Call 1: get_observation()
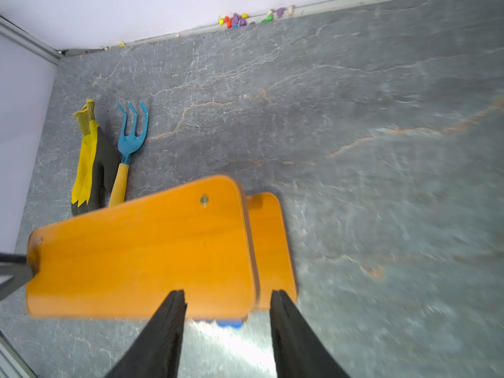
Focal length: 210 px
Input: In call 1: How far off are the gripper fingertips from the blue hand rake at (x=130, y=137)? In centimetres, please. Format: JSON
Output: {"estimate_cm": 39.8}
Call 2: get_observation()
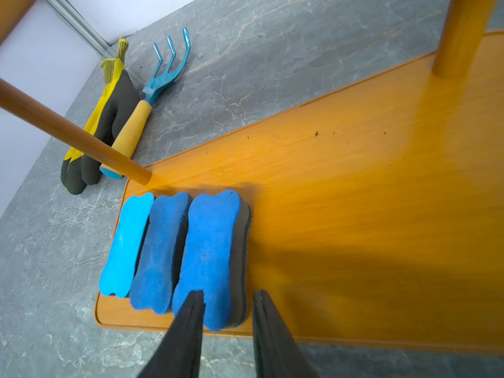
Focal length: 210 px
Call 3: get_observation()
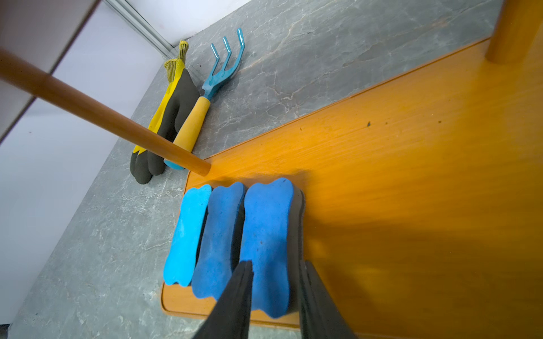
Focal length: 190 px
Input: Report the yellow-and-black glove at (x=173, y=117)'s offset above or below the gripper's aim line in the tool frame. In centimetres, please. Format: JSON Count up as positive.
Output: {"up_cm": 2.1}
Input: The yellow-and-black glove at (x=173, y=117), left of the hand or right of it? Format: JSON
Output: {"estimate": "left"}
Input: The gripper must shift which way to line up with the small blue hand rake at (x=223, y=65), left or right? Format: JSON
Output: {"estimate": "left"}
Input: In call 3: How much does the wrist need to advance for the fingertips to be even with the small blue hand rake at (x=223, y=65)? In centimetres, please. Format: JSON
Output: {"estimate_cm": 28.0}
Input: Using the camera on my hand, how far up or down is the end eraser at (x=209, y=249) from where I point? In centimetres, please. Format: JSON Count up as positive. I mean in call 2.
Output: {"up_cm": 0.6}
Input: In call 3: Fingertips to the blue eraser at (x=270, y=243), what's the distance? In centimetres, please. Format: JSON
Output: {"estimate_cm": 1.4}
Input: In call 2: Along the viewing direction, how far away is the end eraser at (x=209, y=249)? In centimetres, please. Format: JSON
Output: {"estimate_cm": 11.6}
